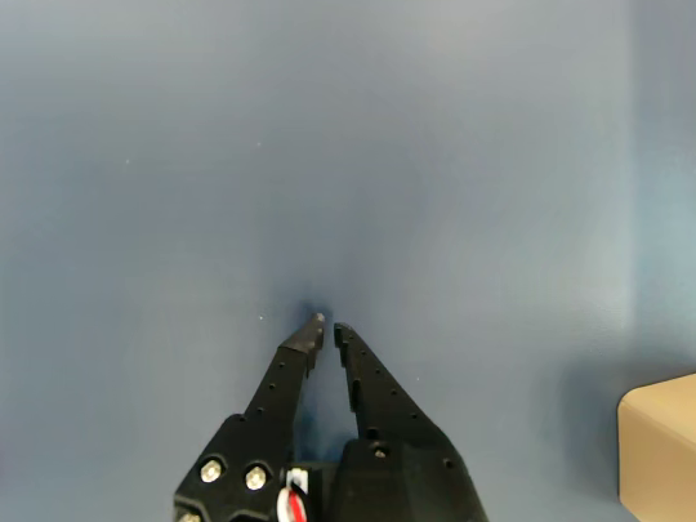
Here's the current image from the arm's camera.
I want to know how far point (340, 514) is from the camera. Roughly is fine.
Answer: Close to 7 cm.
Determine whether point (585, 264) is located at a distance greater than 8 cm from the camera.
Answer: yes
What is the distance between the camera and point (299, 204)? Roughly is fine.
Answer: About 15 cm.
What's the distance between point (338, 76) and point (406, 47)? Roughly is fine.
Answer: They're about 3 cm apart.
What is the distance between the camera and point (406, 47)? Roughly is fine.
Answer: Point (406, 47) sits about 15 cm away.
